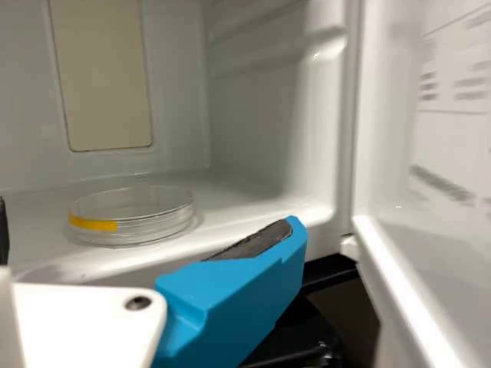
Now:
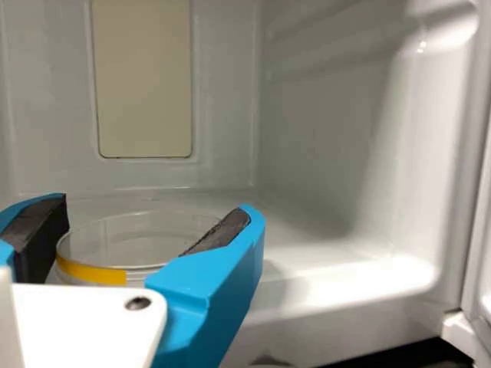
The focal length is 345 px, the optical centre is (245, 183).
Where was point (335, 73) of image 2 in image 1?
[266, 76]
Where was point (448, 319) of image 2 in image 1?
[344, 240]
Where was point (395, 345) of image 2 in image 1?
[308, 260]
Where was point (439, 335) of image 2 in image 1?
[338, 252]
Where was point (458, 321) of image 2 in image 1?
[350, 242]
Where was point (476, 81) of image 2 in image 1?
[347, 79]
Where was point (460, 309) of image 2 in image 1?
[352, 235]
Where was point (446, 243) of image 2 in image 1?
[338, 188]
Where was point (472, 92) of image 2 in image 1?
[345, 86]
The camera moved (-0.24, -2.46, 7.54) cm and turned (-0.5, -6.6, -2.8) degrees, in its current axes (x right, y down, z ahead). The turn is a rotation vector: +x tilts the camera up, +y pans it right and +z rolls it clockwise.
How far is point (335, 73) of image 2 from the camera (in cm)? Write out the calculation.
Same point in image 1: (266, 76)
Lens distortion: small
Without the rotation = (266, 76) rotated by (0.5, 6.6, 2.8) degrees = (312, 73)
Parallax in x = 312 - 335 = -23 px
Pixels from centre = 312 - 245 = 67 px
Depth = (focal length × move right - pixels from centre × move ahead) / parallax = (345 × (-0.24) - 67 × 7.54) / (-23) = (-82.8 - 505.18) / (-23) = -587.98 / (-23) = 25.6 cm
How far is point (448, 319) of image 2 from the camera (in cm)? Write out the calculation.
Same point in image 1: (344, 240)
Lens distortion: small
Without the rotation = (344, 240) rotated by (0.5, 6.6, 2.8) degrees = (385, 245)
Parallax in y = 245 - 319 = -74 px
Pixels from centre = 245 - 183 = 62 px
Depth = (focal length × move down - pixels from centre × move ahead) / parallax = (345 × (-2.46) - 62 × 7.54) / (-74) = (-848.7 - 467.48) / (-74) = -1316.18 / (-74) = 17.8 cm
